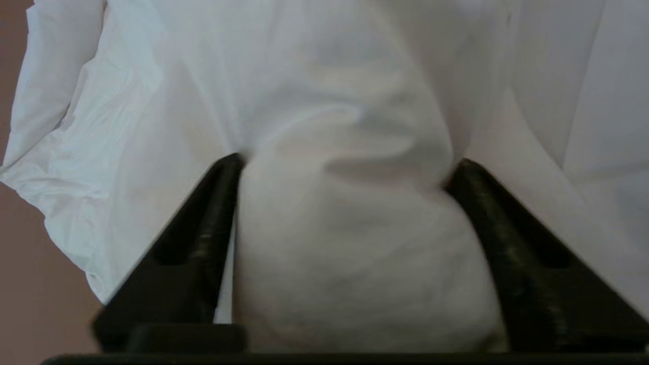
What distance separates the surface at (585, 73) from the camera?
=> The surface at (585, 73) sits about 0.14 m away.
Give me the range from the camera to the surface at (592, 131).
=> It's 0.13 m away.
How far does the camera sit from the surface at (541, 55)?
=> 0.15 m, roughly.
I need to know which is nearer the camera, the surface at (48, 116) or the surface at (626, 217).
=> The surface at (626, 217) is closer.
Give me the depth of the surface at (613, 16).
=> Somewhere near 0.13 m.
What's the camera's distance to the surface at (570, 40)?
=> That's 0.14 m.
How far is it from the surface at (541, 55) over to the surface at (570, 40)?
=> Around 0.01 m, point to point.
